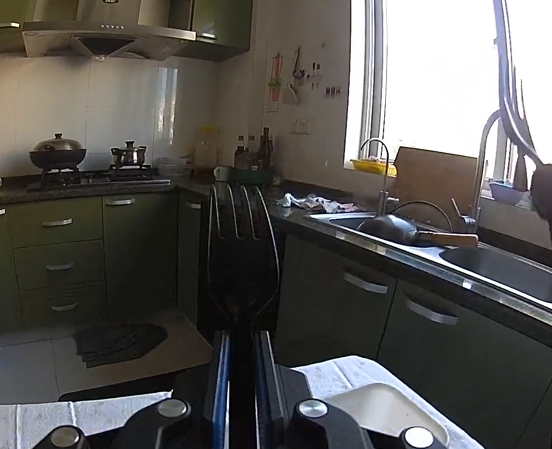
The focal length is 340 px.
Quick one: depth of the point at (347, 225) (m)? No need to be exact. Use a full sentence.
Relative to the camera, the point at (347, 225) sits at a depth of 1.1 meters.
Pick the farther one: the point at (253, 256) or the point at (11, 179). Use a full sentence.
Depth comparison of the point at (253, 256) and the point at (11, 179): the farther is the point at (11, 179).
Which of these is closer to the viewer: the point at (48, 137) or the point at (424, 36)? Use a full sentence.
Between the point at (424, 36) and the point at (48, 137), the nearer to the camera turns out to be the point at (424, 36).
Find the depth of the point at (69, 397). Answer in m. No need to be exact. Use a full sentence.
Along the camera's viewing axis, the point at (69, 397) is 1.1 meters out.
